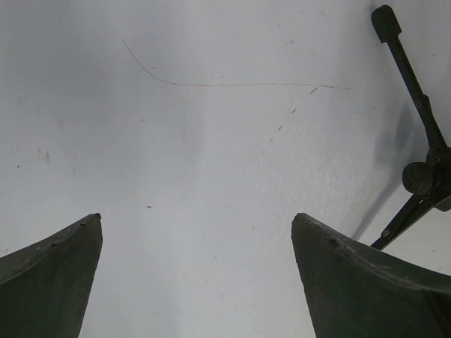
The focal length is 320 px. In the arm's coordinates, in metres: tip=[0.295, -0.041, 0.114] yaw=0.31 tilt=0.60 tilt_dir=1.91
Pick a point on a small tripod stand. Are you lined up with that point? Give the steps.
Small tripod stand: at (443, 181)
Where the gripper would land if lowered vertically: (200, 168)
Offset right in the image ≈ 0.161 m
Offset up in the image ≈ 0.000 m
Image right, in the arm's axes = (cos(yaw), sin(yaw)) = (cos(0.31), sin(0.31)) = (0.952, 0.305)
Image up, in the arm's axes = (-sin(yaw), cos(yaw)) = (-0.305, 0.952)
Move = offset right × image right + offset up × image up = 0.161 × (0.952, 0.305) + 0.000 × (-0.305, 0.952) = (0.153, 0.049) m
Goal = tip + move = (0.295, -0.041) + (0.153, 0.049) = (0.448, 0.008) m
Distance to move = √(0.153² + 0.049²) = 0.161 m
Lined up (within 0.02 m)? 0.161 ≥ 0.02, so no
